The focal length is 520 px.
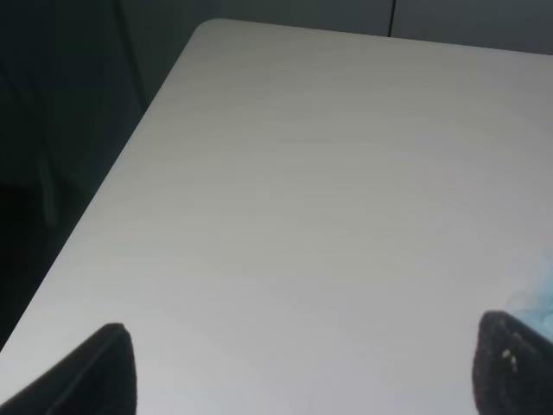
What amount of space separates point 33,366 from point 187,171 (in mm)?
212

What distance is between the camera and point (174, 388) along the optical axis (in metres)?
0.371

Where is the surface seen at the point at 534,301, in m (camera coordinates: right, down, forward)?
(0.203, 0.076, 0.417)

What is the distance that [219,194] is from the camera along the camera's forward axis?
48.5cm

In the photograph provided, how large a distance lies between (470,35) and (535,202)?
0.970 feet

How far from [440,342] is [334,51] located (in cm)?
37.5

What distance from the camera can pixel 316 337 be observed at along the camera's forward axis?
0.396 metres

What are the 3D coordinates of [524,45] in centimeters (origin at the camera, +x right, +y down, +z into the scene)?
(32.0, -20.5, 68.2)

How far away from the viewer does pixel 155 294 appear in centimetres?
41.8

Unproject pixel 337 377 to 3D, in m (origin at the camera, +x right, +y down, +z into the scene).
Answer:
(0.044, 0.123, 0.376)

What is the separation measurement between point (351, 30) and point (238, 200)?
34.8 cm

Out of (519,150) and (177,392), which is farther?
(519,150)

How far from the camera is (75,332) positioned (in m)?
0.397

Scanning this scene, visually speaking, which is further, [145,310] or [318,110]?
[318,110]

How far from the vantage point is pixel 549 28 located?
2.186ft

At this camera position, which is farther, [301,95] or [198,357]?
[301,95]

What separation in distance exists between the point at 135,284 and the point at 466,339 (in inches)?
10.20

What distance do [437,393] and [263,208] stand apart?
0.207 meters

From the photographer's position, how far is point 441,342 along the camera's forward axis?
0.394 m

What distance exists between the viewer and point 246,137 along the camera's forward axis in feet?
1.759

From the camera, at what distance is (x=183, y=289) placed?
421mm
